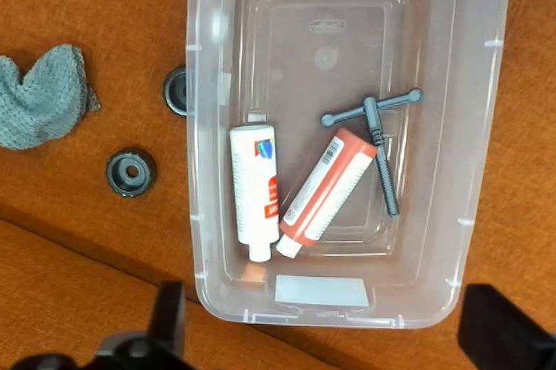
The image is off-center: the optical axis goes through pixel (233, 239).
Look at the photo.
Operator: Taking the camera as the origin, where is the white bottle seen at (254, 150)? Express it as x, y, z in meters along x right, y down, z forward.
Robot: 0.027, -0.102, 0.587
Operator: Could you estimate the x, y, z coordinates of the grey T-handled screw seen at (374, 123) relative to the camera? I'd like them in meters, and the axes are x right, y down, z forward.
Robot: 0.165, -0.134, 0.587
